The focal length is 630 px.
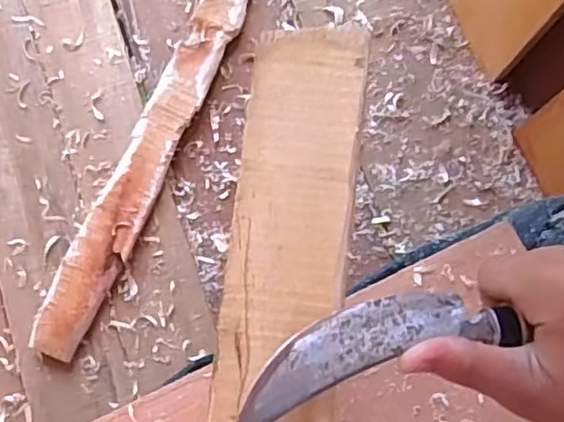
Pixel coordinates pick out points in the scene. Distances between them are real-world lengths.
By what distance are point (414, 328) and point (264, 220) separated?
0.241ft

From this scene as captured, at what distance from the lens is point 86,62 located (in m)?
0.636

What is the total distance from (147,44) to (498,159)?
0.373 m

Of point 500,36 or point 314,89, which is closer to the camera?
point 314,89

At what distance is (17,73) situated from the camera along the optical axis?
0.630 metres

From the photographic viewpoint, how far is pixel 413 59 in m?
0.644

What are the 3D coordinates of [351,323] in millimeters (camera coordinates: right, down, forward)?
(27, 43, 251)

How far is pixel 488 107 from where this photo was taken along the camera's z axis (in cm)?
63.5

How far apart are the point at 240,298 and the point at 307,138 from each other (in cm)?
6.9

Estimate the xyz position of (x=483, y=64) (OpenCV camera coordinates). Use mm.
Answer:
(203, -148, 637)

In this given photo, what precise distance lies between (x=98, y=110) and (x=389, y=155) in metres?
0.294

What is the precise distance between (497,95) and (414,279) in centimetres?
32.7

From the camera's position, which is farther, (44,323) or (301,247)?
(44,323)

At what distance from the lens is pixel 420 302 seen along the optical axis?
0.262 metres

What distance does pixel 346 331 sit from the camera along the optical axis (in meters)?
0.249

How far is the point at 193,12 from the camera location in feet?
2.115

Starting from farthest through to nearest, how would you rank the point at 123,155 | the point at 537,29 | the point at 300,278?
the point at 123,155
the point at 537,29
the point at 300,278

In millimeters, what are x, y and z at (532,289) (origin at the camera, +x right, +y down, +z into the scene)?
(98, 31, 256)

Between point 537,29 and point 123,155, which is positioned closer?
point 537,29

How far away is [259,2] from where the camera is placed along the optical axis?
25.96 inches

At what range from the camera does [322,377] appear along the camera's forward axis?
9.49 inches

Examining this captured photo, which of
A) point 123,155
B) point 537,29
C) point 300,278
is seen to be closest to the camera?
point 300,278
